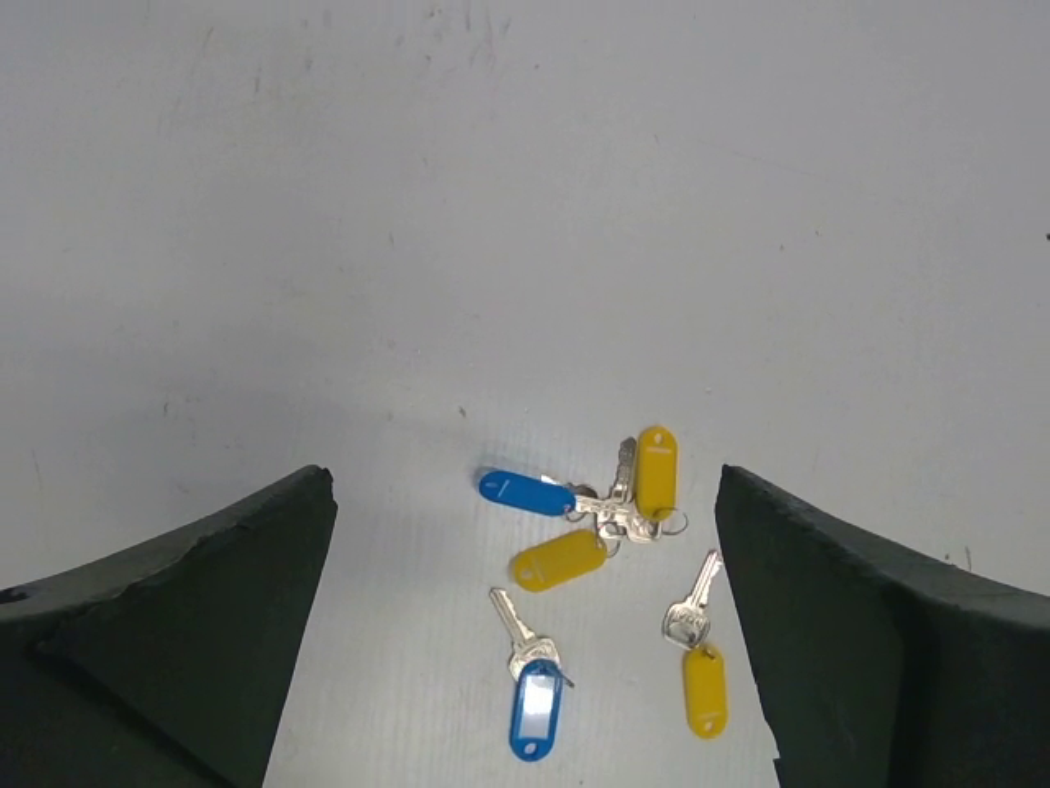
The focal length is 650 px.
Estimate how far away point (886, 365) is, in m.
0.38
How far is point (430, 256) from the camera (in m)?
0.32
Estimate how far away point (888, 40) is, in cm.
40.5
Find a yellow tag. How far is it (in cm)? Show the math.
Location: (658, 447)
Endpoints: (654, 519), (658, 427)
Size in the image = sqrt((658 - 654)^2 + (519 - 427)^2) = 92 px
Real size ≈ 4.8 cm
Distance = focal length * real size / size in the image = 650 * 4.8 / 92 = 33.9 cm
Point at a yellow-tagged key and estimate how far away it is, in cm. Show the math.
Location: (575, 554)
Endpoints: (514, 578), (602, 543)
Size in the image = sqrt((602 - 514)^2 + (578 - 543)^2) = 95 px
Real size ≈ 4.8 cm
Distance = focal length * real size / size in the image = 650 * 4.8 / 95 = 32.8 cm
